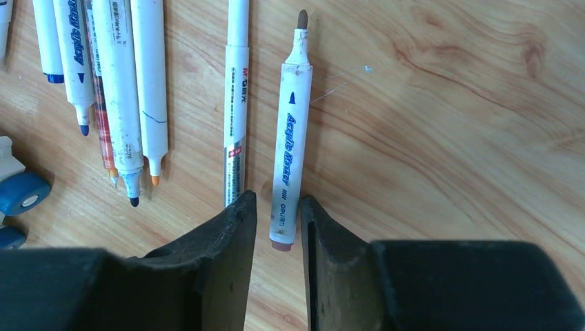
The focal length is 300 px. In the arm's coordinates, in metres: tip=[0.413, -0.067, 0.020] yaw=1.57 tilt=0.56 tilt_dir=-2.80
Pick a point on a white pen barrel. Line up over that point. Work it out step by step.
White pen barrel: at (151, 79)
Going straight down, the gripper lands at: (277, 199)
Offset right in the picture ~ -0.059 m
Offset up in the picture ~ 0.059 m
Picture right, in the arm's axes = (cos(yaw), sin(yaw)) = (cos(1.57), sin(1.57)) = (0.001, 1.000)
Picture up, in the arm's axes = (-sin(yaw), cos(yaw)) = (-1.000, 0.001)
Move = offset right * picture right + offset up * picture up = -0.059 * (0.001, 1.000) + 0.059 * (-1.000, 0.001) = (-0.059, -0.059) m
Target = tip + move = (0.413, -0.067) + (-0.059, -0.059) = (0.354, -0.126) m
Length of the move = sqrt((-0.059)**2 + (-0.059)**2) = 0.083 m
Lined up before moving (within 0.02 m)? 0.083 >= 0.02, so no
